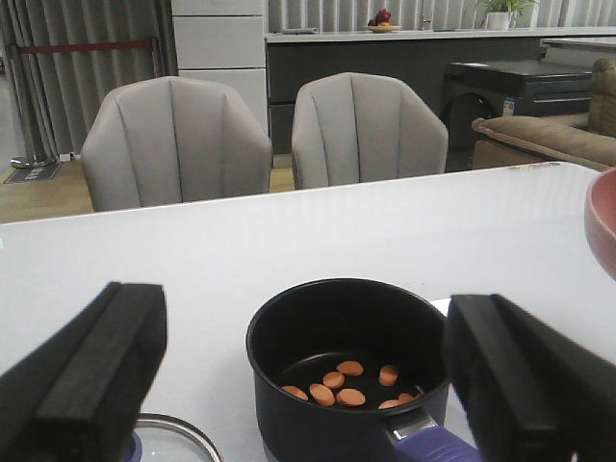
| the surface at 80,290 camera depth (mm) | 607 |
| the surface at 335,386 camera depth (mm) | 435 |
| the surface at 493,111 camera depth (mm) | 2109 |
| the surface at 58,360 camera depth (mm) | 75 |
| the surface at 100,168 camera depth (mm) | 1170 |
